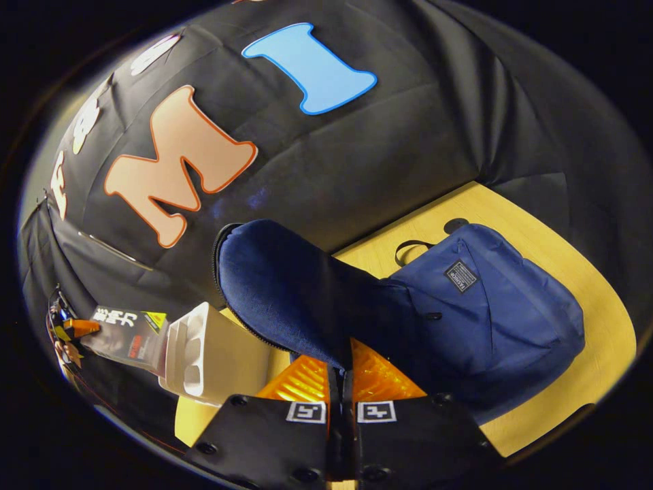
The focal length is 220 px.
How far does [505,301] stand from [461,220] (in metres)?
0.267

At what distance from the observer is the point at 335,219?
49.5 centimetres

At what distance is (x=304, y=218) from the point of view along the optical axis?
48.4 cm

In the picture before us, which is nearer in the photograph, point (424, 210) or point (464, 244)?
point (464, 244)

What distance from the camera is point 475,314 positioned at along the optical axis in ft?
0.655

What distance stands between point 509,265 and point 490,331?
9.9 cm

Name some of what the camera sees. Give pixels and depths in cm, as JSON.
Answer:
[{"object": "black cloth wall", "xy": [385, 150], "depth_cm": 38.8}]

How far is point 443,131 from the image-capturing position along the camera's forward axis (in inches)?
14.19

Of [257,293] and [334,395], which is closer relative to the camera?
[334,395]

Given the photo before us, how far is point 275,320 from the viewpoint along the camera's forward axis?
107 millimetres

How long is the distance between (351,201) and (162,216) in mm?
466

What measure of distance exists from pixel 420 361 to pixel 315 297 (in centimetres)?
16.0

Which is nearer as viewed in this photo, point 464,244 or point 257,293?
point 257,293

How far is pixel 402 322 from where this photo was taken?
9.08 inches

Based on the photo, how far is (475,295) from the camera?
8.45 inches

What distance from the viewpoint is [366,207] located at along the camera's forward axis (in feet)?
1.581

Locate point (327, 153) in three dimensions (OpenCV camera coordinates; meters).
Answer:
(-0.001, -0.199, 0.388)

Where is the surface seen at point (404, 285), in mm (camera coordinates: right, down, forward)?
(108, 64, 286)
